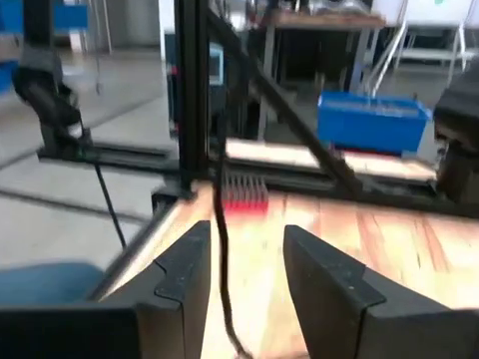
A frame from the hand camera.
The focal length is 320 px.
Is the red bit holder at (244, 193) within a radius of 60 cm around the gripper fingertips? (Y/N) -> Y
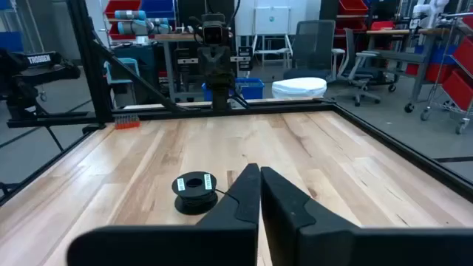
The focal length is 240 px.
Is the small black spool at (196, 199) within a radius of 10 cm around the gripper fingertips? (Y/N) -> N
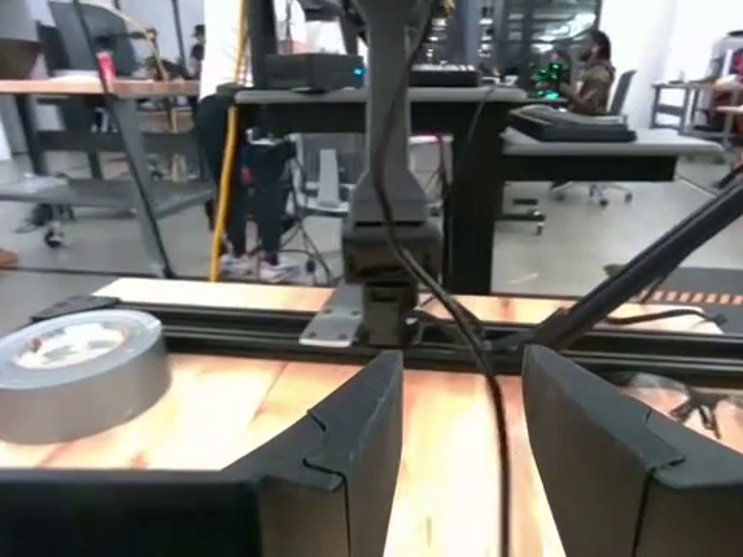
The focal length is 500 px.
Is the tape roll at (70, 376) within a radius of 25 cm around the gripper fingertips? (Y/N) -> N
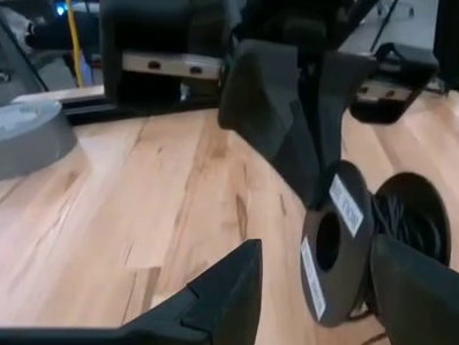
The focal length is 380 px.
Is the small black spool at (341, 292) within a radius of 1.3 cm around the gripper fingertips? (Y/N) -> N
